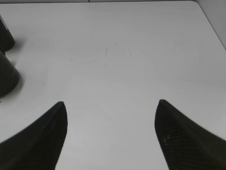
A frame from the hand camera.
fingertip-to-mug located at (6, 74) distance	325 mm.
